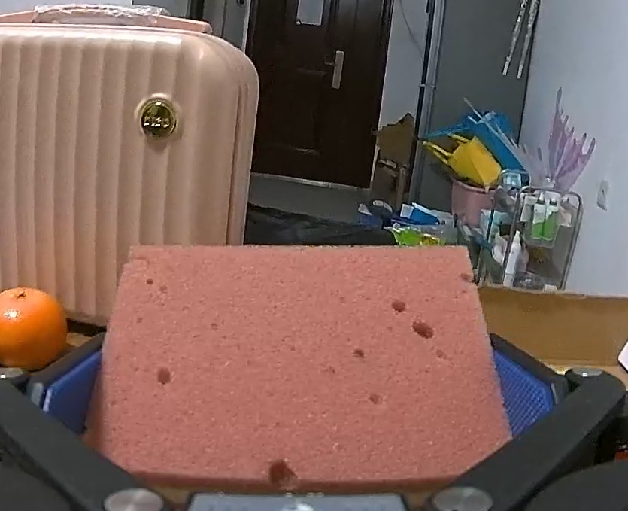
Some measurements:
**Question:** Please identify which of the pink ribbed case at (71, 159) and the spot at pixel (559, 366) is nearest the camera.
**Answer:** the pink ribbed case at (71, 159)

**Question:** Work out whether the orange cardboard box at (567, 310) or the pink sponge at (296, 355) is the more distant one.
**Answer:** the orange cardboard box

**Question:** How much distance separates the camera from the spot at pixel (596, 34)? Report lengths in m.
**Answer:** about 1.838 m

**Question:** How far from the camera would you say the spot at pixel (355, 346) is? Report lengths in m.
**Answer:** about 0.134 m

